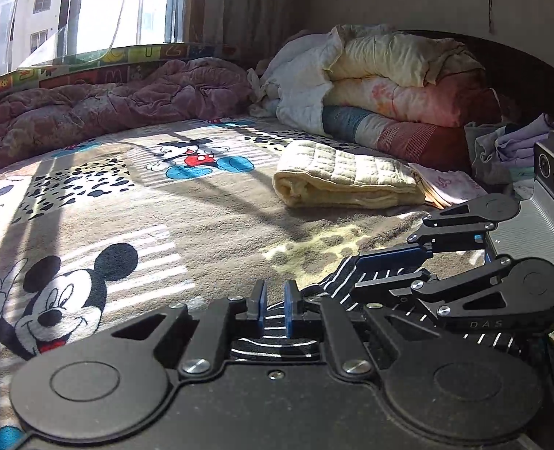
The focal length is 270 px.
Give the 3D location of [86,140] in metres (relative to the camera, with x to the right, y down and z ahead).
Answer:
(-0.743, -0.328, 0.833)

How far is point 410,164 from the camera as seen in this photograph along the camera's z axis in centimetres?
55.7

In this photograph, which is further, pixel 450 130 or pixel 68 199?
pixel 450 130

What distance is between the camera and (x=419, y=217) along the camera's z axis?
15.49 inches

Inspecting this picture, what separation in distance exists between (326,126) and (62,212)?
780 millimetres

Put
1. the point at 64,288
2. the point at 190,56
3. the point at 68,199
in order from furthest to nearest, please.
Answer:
1. the point at 190,56
2. the point at 68,199
3. the point at 64,288

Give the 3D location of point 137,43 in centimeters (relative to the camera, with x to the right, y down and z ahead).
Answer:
(-75.6, -98.0, 108.2)

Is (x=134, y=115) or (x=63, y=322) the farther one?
(x=134, y=115)

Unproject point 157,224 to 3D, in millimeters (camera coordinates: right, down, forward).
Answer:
(-156, -1, 330)

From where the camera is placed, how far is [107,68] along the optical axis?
103.5 cm

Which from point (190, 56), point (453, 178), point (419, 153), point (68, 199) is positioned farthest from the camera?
point (190, 56)

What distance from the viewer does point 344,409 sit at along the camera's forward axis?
0.153 feet

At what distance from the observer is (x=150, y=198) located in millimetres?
402

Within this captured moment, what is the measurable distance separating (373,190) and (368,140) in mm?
392

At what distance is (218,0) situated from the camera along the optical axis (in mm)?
1169

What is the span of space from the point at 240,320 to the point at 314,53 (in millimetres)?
987

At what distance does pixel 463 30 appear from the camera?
792mm

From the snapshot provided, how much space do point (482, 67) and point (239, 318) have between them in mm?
1087

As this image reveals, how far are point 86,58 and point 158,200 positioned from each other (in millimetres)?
1232

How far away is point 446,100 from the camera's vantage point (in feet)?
1.79

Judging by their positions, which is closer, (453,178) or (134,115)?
(453,178)

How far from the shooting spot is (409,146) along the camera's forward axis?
635 millimetres

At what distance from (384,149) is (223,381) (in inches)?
29.88
